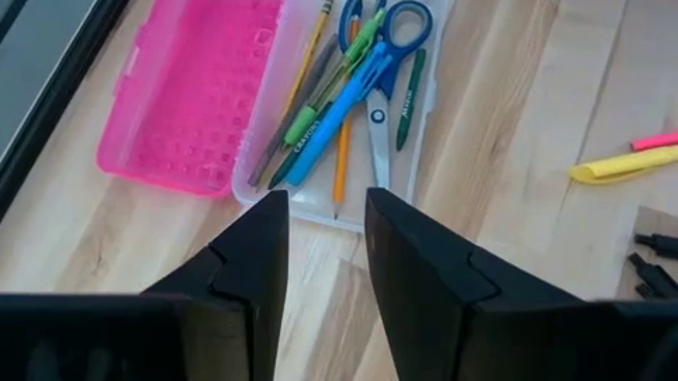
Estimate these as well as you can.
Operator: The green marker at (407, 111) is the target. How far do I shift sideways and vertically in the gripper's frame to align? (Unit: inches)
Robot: It's 3.3 in right and 2.0 in down.
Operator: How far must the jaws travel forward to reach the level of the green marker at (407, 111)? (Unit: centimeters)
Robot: Roughly 24.5 cm.
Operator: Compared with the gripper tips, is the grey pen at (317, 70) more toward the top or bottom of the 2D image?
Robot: The grey pen at (317, 70) is closer to the top edge than the gripper tips.
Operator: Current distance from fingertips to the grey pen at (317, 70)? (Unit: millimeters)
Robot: approx 284 mm
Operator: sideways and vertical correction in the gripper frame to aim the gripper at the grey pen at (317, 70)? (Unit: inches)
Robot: The gripper should go 0.6 in right and 1.1 in down.
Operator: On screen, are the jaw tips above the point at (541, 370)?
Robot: Yes.
